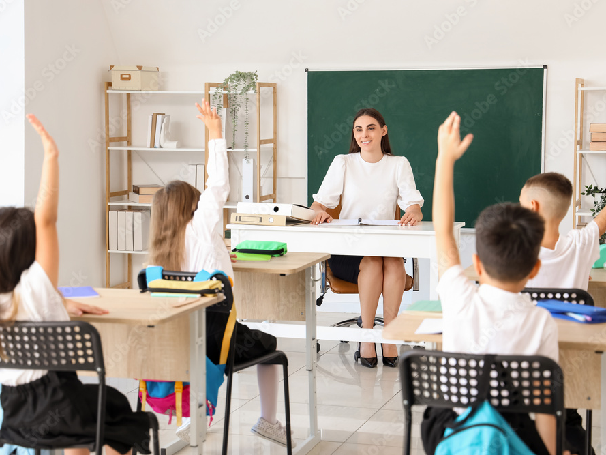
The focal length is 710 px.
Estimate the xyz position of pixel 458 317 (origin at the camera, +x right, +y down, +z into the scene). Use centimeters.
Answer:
(35, 20, 161)

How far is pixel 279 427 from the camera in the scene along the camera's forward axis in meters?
2.95

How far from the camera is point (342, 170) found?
4405 mm

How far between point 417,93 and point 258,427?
315 cm

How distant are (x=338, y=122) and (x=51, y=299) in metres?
3.85

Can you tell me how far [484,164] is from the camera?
5.22 metres

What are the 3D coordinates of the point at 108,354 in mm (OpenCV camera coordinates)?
(-688, 449, 2512)

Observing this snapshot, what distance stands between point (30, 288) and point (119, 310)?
285 millimetres

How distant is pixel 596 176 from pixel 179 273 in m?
3.68

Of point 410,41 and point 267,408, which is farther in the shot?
point 410,41

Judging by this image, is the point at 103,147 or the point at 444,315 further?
the point at 103,147

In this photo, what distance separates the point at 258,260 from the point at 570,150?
2.98 meters

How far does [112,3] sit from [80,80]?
0.77 m

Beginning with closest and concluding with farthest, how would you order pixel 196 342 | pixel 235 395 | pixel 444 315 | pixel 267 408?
1. pixel 444 315
2. pixel 196 342
3. pixel 267 408
4. pixel 235 395

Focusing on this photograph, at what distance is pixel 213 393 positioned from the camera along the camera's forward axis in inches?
96.4

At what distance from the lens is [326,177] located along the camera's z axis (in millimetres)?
4484

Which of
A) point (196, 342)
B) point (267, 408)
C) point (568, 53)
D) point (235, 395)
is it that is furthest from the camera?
point (568, 53)

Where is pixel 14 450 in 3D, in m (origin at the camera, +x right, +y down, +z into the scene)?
(-0.86, 0.66, 2.11)

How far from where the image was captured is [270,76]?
5576mm

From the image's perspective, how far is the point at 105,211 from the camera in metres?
5.70

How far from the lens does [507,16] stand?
16.3 ft

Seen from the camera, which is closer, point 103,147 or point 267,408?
point 267,408

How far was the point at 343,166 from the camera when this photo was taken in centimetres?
440
